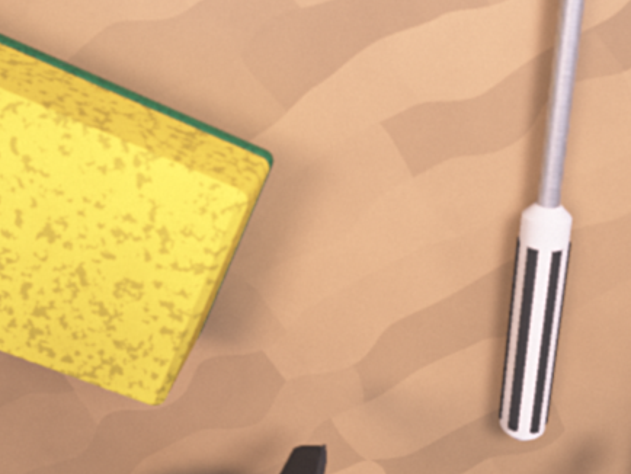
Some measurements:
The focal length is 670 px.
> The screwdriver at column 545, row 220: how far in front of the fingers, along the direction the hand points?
0.019 metres
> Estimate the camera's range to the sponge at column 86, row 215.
0.142 metres
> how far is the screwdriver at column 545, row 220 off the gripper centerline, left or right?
Right: 0.012 metres
